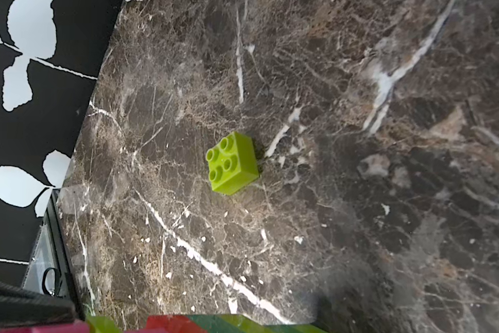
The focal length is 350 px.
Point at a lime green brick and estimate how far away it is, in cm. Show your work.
Pixel: (233, 170)
Endpoints: (225, 137), (237, 191)
Size in pixels = sqrt((237 - 225)**2 + (191 - 137)**2) = 55 px
Actual size ~ 3.8 cm
Depth = focal length * actual size / size in pixels = 350 * 3.8 / 55 = 24.2 cm
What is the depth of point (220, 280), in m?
0.26
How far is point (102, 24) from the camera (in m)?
0.59
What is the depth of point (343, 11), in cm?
21.5
